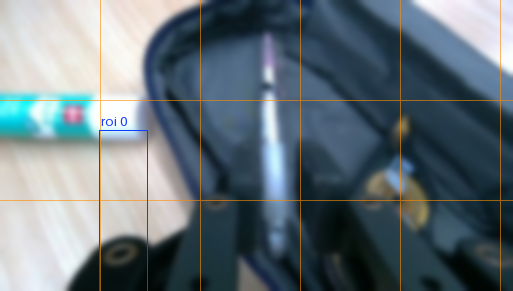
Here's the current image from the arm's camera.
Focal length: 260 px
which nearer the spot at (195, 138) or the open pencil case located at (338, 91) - The spot at (195, 138).
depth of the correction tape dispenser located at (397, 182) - 0.127 m.
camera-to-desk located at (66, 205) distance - 0.141 m.
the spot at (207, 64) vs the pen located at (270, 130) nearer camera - The pen located at (270, 130).
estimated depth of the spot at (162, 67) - 0.148 m.
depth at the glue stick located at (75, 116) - 0.140 m.
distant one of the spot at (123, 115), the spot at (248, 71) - The spot at (248, 71).
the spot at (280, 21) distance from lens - 0.185 m.
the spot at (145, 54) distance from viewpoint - 0.137 m.
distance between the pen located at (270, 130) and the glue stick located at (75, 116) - 0.104 m.
